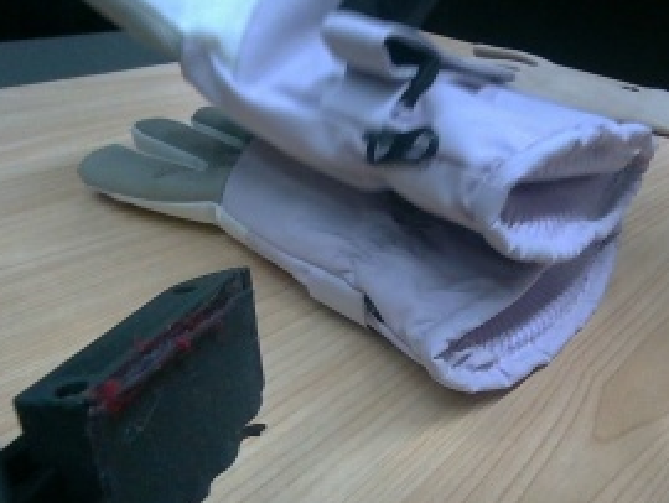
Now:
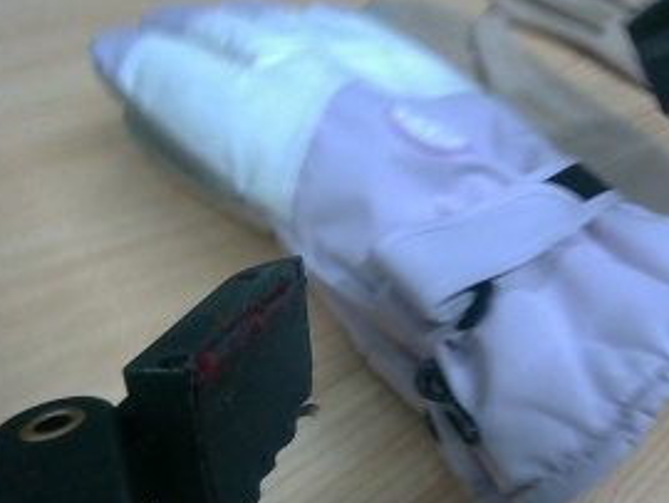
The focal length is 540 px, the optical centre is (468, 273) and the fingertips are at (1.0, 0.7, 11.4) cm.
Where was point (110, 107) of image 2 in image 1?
[72, 173]
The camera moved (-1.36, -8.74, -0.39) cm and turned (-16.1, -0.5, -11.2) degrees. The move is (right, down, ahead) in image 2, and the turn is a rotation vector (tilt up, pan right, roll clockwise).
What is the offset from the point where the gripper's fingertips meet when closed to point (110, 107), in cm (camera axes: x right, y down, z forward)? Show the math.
Match in image 1: (72, 173)
Lens distortion: small
With the camera's turn undone = (72, 173) rotated by (16.1, 0.5, 11.2) degrees = (77, -83)
Shift in y = -83 - 107 = -190 px
Pixels from centre = -83 - 273 = -356 px
Depth = (focal length * move down - pixels from centre * move ahead) / shift = (540 * (-8.74) - (-356) * (-0.39)) / (-190) = (-4719.6 - 138.84) / (-190) = -4858.44 / (-190) = 25.6 cm
Right of the camera: about -17.2 cm
Down from the camera: about -7.9 cm
From the fingertips = (right, down, depth) - fingertips = (-17.2, -7.9, 25.6) - (1.0, 0.7, 11.4) = (-18.2, -8.6, 14.2) cm
If I closed now, would that point be between the fingertips? no
